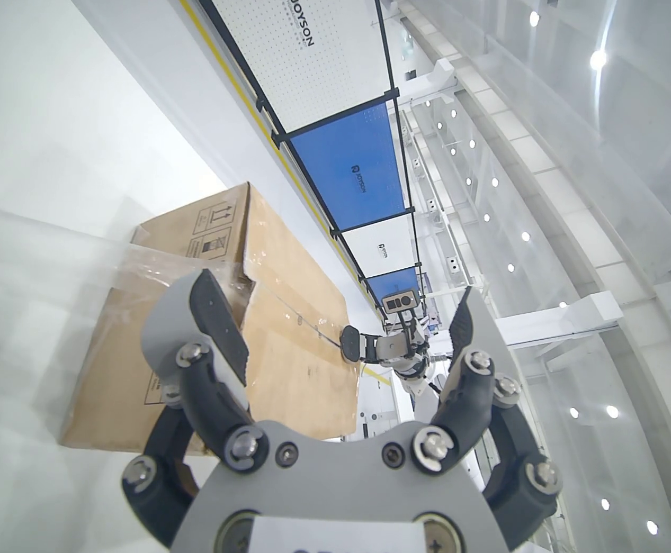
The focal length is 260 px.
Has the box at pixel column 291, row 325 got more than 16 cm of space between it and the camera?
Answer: yes
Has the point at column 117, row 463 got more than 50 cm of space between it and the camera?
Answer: no
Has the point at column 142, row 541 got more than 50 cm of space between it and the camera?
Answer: no
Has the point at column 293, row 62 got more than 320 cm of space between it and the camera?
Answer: no
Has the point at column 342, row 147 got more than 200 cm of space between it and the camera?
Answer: yes
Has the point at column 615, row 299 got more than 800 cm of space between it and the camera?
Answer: no
